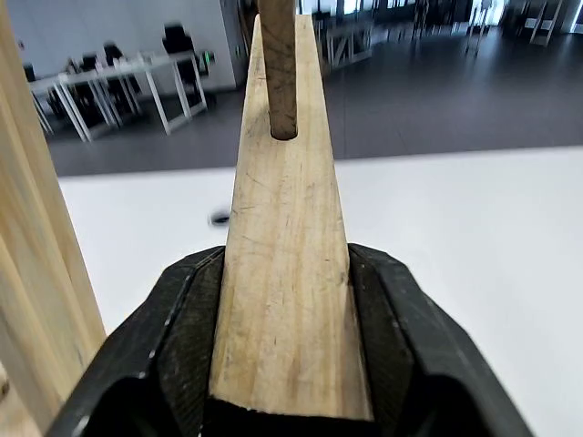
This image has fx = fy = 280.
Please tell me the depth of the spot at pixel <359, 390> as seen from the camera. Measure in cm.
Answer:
Approx. 6.8 centimeters.
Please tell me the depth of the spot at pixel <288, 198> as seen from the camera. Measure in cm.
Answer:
Approx. 9.9 centimeters.
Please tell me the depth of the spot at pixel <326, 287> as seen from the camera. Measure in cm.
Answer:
Approx. 8.1 centimeters.
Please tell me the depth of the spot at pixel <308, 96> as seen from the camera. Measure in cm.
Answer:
Approx. 13.2 centimeters.
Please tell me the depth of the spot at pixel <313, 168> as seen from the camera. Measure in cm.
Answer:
Approx. 10.5 centimeters.
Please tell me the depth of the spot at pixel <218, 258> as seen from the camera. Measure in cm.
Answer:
Approx. 8.5 centimeters.
